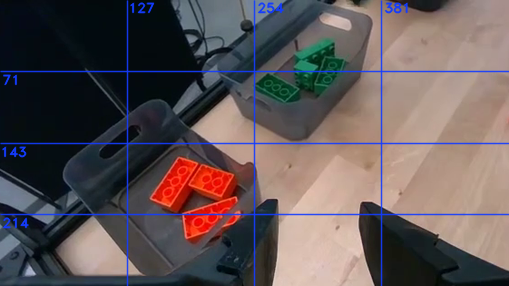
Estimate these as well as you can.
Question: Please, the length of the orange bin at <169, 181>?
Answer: 66 millimeters

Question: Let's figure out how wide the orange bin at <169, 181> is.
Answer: 40 millimeters

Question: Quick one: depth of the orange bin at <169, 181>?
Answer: 354 millimeters

